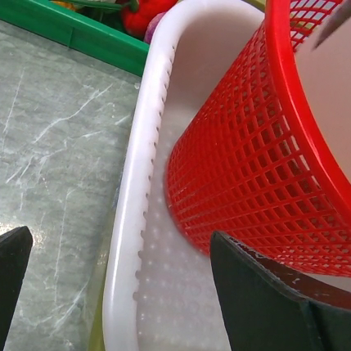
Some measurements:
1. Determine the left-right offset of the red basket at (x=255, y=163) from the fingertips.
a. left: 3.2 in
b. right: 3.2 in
b
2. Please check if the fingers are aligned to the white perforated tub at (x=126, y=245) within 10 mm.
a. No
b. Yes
a
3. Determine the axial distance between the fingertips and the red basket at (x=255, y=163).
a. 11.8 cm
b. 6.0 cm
b
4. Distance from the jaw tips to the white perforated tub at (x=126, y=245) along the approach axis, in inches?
0.6 in
